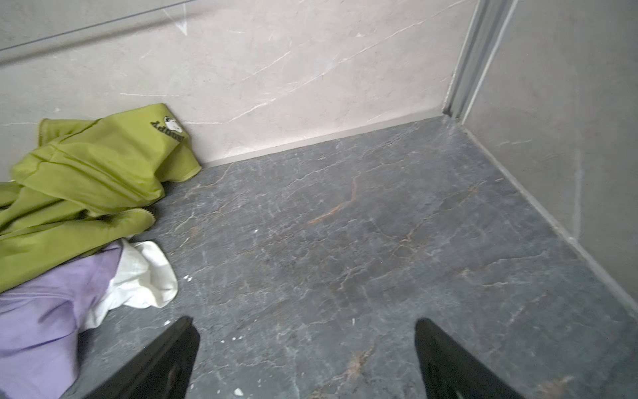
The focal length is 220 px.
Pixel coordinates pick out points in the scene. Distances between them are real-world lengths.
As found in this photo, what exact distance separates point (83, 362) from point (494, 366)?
0.447 m

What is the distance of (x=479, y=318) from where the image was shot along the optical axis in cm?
23.1

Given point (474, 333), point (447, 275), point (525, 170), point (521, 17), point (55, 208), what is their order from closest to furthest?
point (474, 333), point (447, 275), point (55, 208), point (521, 17), point (525, 170)

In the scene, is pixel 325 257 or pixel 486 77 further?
pixel 486 77

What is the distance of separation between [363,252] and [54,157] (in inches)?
16.56

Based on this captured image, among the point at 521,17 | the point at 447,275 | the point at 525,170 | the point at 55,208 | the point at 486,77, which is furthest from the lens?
the point at 486,77

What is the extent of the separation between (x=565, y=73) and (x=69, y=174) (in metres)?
0.644

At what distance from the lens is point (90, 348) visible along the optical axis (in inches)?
10.81

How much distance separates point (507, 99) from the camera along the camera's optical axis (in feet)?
1.172

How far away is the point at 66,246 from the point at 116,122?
192 millimetres

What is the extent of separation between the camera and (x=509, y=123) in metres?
0.365

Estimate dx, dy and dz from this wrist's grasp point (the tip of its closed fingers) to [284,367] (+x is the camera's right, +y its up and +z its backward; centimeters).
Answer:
(-2.1, -11.4, -13.9)

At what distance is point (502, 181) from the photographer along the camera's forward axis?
1.048 feet

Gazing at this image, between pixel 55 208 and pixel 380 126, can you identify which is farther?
pixel 380 126

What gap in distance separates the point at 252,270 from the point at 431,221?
9.86 inches

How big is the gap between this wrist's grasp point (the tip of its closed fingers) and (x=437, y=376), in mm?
51

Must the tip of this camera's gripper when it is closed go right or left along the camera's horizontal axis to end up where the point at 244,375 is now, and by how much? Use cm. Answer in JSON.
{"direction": "left", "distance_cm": 6.3}

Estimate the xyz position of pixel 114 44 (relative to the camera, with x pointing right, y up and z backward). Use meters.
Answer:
(-0.271, 0.206, -0.317)

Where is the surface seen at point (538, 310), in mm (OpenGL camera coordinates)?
(238, -105, -227)

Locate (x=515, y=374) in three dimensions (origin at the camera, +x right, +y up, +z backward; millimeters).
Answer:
(191, -148, -203)

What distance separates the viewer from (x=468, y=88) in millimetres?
407

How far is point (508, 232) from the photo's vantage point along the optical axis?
277 mm

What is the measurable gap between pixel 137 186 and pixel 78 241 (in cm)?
10.1

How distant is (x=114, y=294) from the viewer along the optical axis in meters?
0.288

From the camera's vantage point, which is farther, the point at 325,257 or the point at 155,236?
the point at 155,236

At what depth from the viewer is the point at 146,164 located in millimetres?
343

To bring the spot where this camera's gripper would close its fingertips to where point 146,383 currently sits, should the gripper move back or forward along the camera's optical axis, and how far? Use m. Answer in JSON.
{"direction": "back", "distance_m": 0.029}
